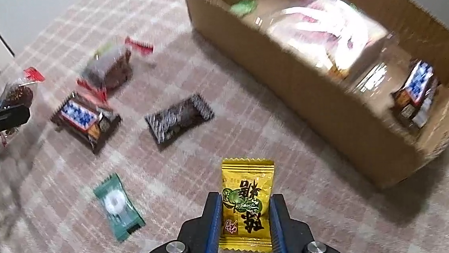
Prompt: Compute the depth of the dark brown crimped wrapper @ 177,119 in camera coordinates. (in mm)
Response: The dark brown crimped wrapper @ 177,119 sits about 187 mm away.

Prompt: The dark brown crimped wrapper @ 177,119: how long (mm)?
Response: It's 51 mm long.

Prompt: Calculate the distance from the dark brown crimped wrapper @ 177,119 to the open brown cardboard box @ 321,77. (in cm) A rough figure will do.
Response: Best guess: 11 cm.

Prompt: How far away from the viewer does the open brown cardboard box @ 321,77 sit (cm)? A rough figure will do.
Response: I'd say 13 cm.

